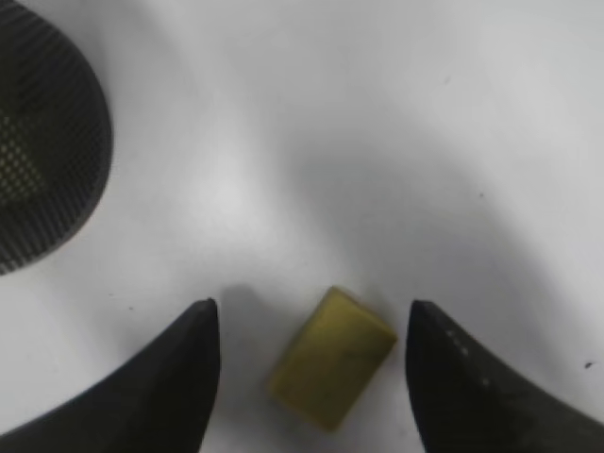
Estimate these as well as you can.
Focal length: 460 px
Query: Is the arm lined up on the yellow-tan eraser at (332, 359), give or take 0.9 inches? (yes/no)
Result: Yes
